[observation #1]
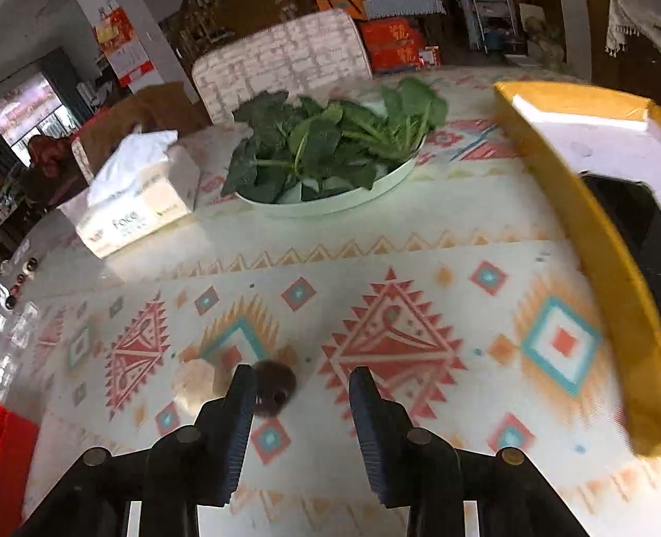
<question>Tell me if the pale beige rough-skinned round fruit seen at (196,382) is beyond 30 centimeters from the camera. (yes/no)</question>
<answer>no</answer>
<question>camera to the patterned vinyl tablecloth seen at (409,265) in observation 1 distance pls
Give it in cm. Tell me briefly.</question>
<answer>Roughly 18.8 centimeters.</answer>
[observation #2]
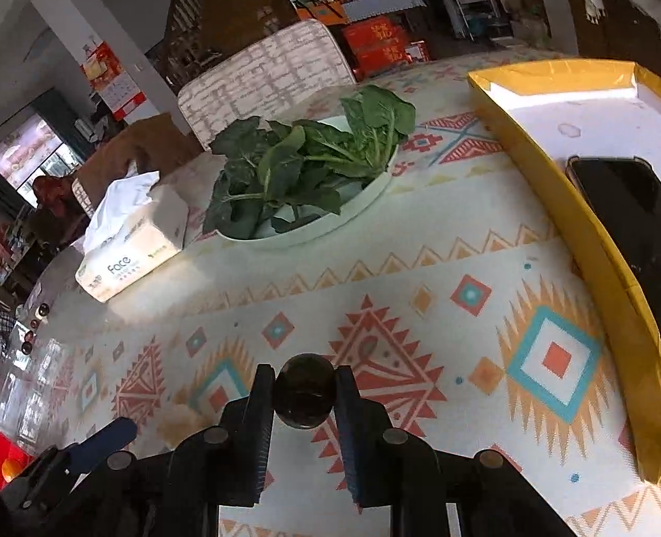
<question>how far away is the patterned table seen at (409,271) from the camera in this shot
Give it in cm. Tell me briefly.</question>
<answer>About 18.0 centimeters from the camera.</answer>
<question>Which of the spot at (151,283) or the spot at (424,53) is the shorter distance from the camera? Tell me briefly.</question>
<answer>the spot at (151,283)</answer>
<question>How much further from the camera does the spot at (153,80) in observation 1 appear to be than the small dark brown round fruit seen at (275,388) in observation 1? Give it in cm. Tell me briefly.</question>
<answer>The spot at (153,80) in observation 1 is 175.0 centimeters farther back.</answer>
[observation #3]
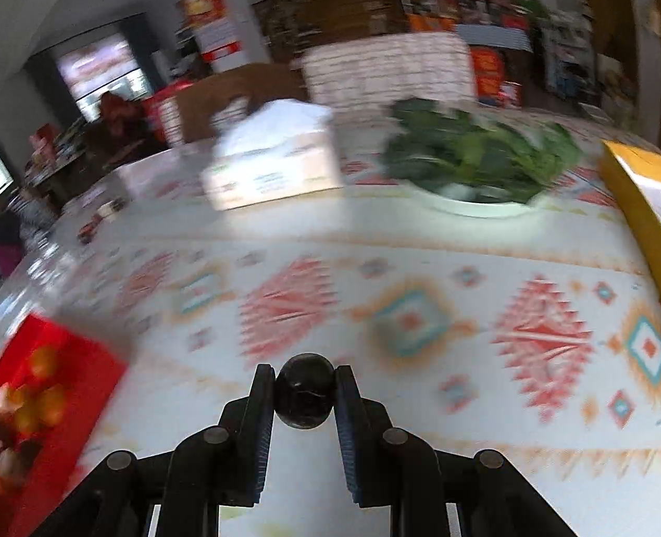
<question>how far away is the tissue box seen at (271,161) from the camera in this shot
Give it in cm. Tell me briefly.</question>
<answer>The camera is 31.6 centimeters from the tissue box seen at (271,161).</answer>
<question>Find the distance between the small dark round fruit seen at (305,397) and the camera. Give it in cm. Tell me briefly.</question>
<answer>The small dark round fruit seen at (305,397) sits about 10.8 centimeters away.</answer>
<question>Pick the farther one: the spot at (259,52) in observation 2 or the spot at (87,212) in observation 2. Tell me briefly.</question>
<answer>It's the spot at (87,212) in observation 2.</answer>
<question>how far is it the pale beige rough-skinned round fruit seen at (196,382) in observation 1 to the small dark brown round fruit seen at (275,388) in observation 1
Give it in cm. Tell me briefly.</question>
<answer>Somewhere around 4.3 centimeters.</answer>
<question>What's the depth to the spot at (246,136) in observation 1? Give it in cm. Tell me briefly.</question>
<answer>That's 41.1 centimeters.</answer>
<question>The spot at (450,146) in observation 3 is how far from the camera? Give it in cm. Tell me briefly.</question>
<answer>I'd say 25.4 centimeters.</answer>
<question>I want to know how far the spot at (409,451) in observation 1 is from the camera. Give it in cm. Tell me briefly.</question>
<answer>It's about 7.0 centimeters away.</answer>
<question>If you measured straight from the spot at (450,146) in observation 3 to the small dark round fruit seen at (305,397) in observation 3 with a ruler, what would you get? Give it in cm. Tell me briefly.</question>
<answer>Just about 24.2 centimeters.</answer>
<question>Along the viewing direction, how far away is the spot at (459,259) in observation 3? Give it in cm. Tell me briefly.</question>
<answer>Roughly 22.8 centimeters.</answer>
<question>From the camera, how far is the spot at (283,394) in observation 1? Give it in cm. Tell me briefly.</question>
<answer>About 15.3 centimeters from the camera.</answer>
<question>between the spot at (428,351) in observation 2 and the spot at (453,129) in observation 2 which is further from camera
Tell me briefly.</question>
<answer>The spot at (453,129) in observation 2 is further.</answer>
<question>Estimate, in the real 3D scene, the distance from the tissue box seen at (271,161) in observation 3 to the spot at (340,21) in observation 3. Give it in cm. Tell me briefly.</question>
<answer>Roughly 367.1 centimeters in a straight line.</answer>
